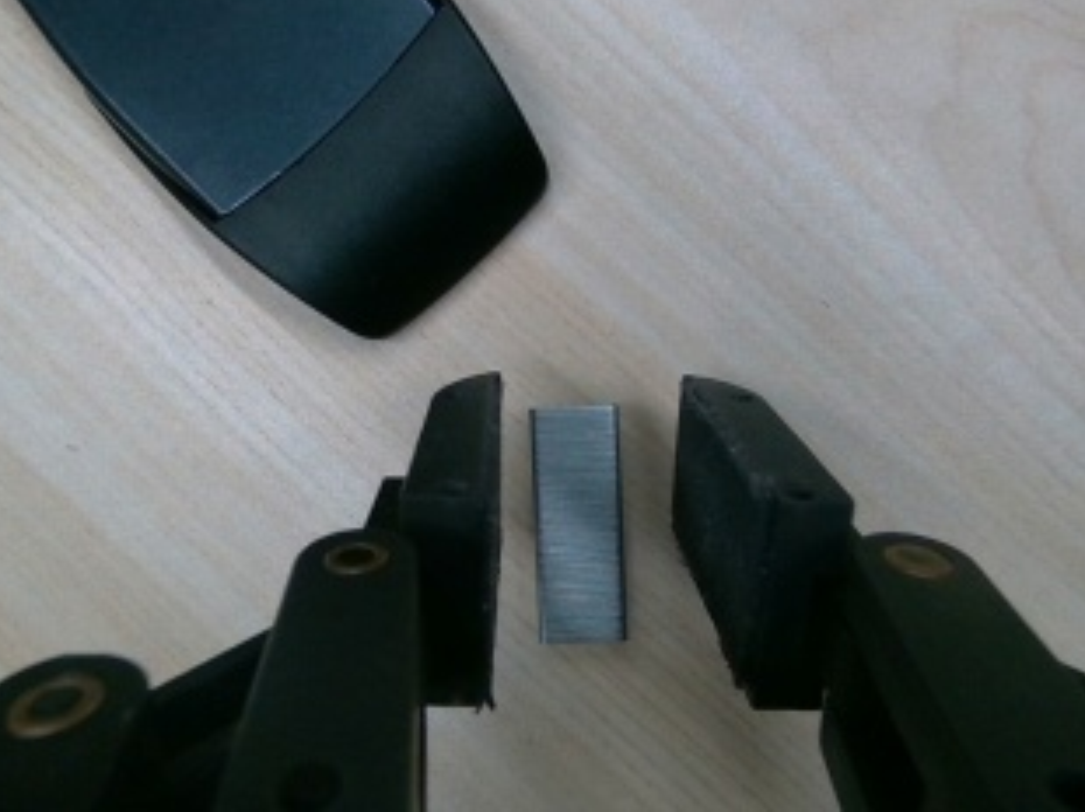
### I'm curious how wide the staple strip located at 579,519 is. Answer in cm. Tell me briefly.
Looks like 1.1 centimetres.

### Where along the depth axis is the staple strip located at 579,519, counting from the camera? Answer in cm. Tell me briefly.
Maybe 9.5 centimetres.

